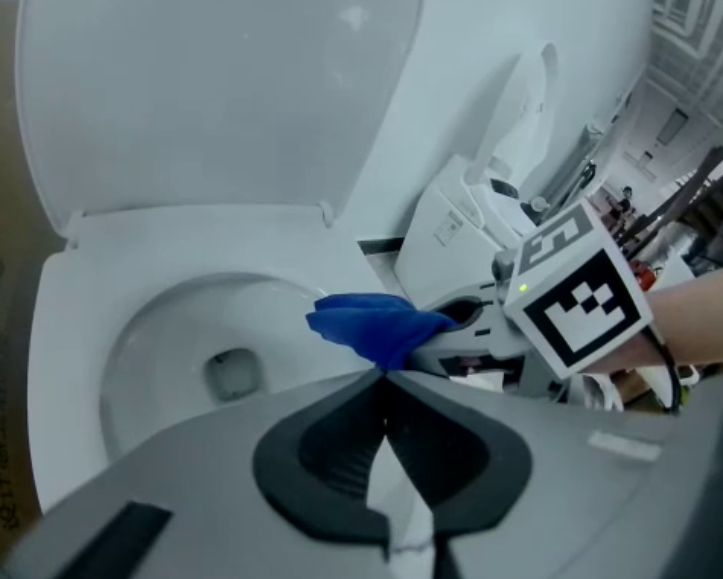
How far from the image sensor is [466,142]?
2.252ft

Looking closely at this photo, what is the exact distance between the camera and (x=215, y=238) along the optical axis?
218 millimetres

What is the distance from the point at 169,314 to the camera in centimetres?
25.1

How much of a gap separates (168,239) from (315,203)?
0.18 m

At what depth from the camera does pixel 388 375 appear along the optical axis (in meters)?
0.11

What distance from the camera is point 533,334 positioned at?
0.345 feet

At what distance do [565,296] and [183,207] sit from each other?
0.33 metres

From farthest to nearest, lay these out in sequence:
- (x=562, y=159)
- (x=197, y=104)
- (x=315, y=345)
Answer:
1. (x=562, y=159)
2. (x=315, y=345)
3. (x=197, y=104)

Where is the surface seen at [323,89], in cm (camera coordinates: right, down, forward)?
(-4.2, -20.1, 18.1)

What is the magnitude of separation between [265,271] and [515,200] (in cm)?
90.8

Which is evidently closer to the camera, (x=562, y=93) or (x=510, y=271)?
(x=510, y=271)

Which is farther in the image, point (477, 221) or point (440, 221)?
point (440, 221)

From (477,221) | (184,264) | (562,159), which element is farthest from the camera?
(562,159)

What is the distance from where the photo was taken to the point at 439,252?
0.77 meters

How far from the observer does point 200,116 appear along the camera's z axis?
15.0 centimetres

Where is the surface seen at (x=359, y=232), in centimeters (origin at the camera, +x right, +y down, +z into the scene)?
(-0.7, -20.9, 82.4)

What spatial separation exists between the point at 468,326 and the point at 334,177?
0.24 meters

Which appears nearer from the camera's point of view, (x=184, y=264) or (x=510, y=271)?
(x=510, y=271)

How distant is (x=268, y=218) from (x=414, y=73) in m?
0.52

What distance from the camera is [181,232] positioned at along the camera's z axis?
0.20 meters

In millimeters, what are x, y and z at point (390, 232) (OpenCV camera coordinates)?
(118, -233, 913)

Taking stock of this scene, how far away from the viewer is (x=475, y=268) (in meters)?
0.67

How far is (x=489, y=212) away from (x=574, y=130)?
5.012 feet
